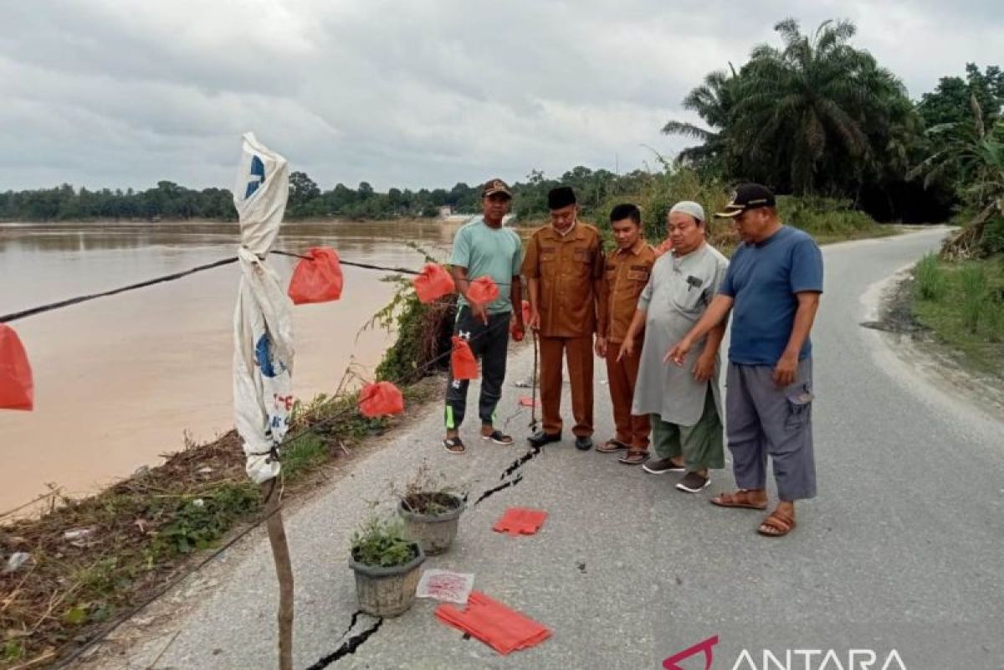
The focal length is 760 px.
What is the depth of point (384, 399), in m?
4.289
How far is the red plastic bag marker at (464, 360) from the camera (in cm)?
471.9
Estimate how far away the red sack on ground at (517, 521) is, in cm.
385.9
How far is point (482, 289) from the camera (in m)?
4.656
